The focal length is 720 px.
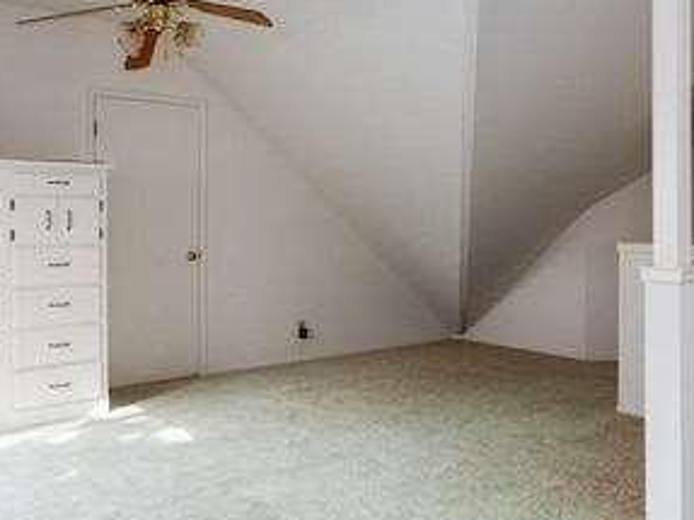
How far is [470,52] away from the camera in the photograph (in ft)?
11.8

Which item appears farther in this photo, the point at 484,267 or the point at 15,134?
the point at 484,267

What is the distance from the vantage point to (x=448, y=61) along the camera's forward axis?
3.69 m

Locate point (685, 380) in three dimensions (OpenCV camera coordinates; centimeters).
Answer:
(108, 38, 227)

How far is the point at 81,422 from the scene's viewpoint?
163 inches

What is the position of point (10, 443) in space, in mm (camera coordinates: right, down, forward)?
(-1672, 911, 3763)

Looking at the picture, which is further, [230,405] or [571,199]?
[571,199]

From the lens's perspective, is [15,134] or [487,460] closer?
[487,460]

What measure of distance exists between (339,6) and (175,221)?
82.8 inches

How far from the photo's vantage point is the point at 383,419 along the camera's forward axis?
4.13 metres

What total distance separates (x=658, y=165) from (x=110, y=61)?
148 inches

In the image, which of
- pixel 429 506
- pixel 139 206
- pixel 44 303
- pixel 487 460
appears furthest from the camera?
pixel 139 206

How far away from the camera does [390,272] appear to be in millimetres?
6375

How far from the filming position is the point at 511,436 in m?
3.79

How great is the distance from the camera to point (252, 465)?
11.1 feet

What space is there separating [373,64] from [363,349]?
2834 millimetres

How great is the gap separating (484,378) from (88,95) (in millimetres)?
3330

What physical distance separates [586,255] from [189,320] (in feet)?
10.4

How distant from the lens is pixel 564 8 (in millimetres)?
3702

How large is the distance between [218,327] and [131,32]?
2.64 metres

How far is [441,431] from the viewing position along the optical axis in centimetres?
388

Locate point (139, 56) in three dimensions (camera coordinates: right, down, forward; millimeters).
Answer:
(-982, -972, 3438)

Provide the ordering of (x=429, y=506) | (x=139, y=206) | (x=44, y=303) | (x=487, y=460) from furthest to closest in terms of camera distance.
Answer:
1. (x=139, y=206)
2. (x=44, y=303)
3. (x=487, y=460)
4. (x=429, y=506)
